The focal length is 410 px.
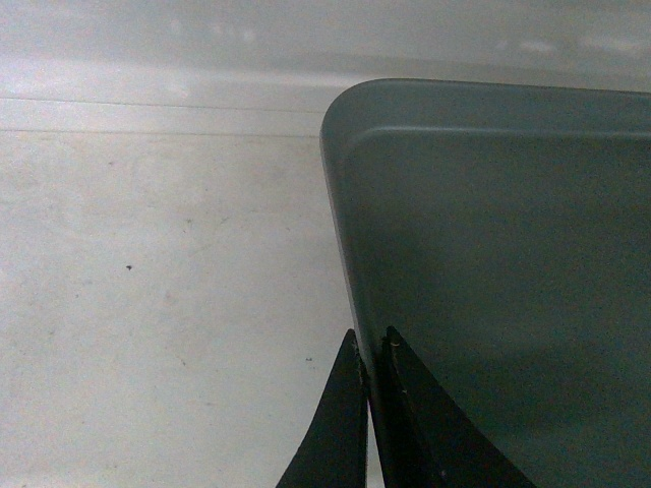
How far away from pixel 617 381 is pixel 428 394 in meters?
0.070

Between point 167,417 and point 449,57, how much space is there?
0.283 m

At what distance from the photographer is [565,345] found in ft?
0.371

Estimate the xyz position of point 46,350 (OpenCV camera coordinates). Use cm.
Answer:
(-12.8, 4.5, 18.3)

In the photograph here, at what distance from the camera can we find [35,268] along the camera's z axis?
20.7cm

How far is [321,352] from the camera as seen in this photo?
0.201 metres

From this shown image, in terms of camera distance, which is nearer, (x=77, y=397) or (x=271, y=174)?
(x=77, y=397)

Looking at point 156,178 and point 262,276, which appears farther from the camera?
point 156,178

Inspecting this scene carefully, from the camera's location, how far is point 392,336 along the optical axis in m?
0.090

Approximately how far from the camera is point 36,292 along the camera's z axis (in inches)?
7.86

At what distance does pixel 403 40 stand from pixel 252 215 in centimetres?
15.5

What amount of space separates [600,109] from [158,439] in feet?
0.752

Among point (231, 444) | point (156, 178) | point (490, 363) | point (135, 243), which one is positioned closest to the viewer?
point (490, 363)

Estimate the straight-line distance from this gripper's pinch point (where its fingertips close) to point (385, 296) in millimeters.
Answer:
19

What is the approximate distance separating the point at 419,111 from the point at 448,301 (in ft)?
0.249

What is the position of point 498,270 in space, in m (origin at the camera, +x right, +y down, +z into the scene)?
(0.051, 0.006, 0.124)

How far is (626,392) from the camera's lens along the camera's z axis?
10.8 cm

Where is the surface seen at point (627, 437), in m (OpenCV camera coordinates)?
(0.073, 0.047, 0.101)

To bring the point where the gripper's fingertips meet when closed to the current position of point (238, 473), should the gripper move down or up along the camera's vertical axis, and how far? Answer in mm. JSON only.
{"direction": "down", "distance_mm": 67}

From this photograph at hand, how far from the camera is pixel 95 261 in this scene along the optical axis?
215 mm

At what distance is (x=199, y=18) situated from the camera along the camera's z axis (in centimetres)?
23.8

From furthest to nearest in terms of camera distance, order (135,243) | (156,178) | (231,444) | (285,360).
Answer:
1. (156,178)
2. (135,243)
3. (285,360)
4. (231,444)

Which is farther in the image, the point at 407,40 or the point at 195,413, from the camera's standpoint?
the point at 407,40

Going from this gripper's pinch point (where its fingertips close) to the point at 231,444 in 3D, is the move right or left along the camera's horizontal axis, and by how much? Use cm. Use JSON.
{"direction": "left", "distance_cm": 5.1}

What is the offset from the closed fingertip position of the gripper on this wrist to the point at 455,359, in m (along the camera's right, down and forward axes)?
(0.023, 0.006, 0.006)

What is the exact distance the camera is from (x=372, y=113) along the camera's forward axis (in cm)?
14.7
